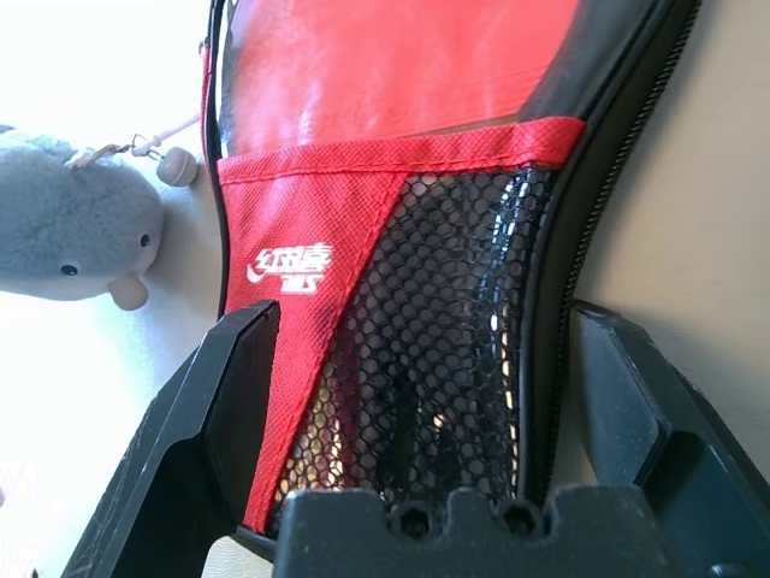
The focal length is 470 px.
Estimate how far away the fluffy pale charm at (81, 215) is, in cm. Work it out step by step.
Physical size ≈ 5.7 cm
Endpoints: (81, 167), (81, 299)
Size in the image = 299 - 167 = 132 px
Distance = focal length * physical size / size in the image = 470 * 5.7 / 132 = 20.3 cm
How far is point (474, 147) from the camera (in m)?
0.124
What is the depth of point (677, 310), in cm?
10.4
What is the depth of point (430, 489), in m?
0.113
